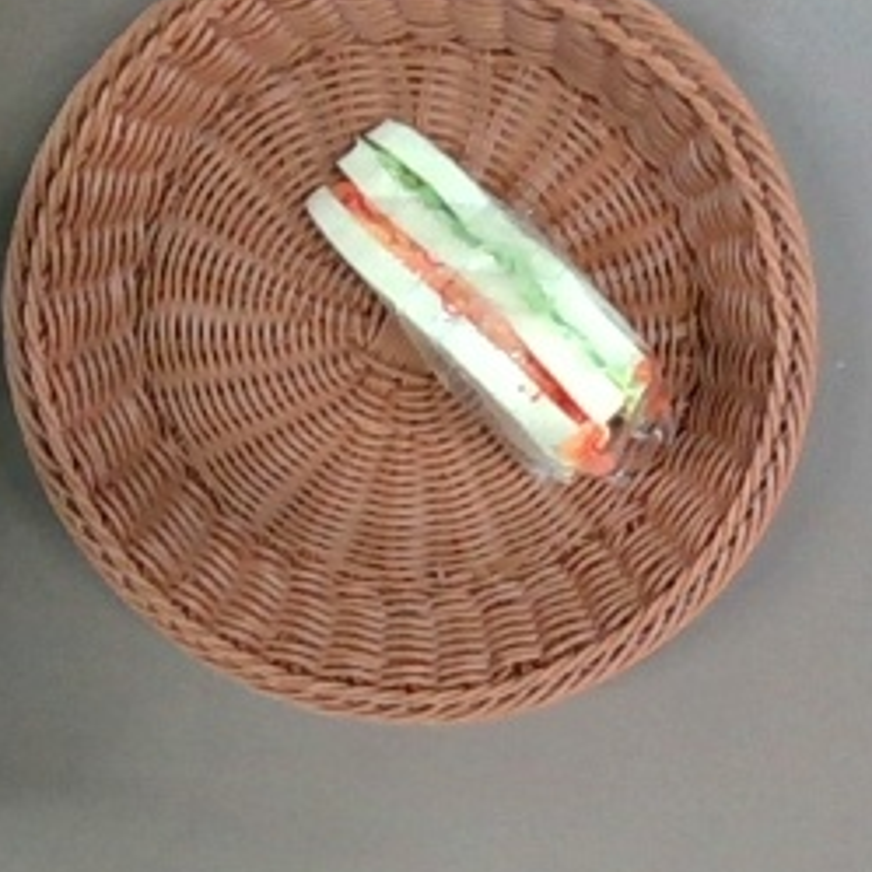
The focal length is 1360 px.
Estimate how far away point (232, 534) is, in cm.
55.3
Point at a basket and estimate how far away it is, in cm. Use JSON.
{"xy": [218, 481], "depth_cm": 54.9}
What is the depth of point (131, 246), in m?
0.518
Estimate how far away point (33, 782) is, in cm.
61.2
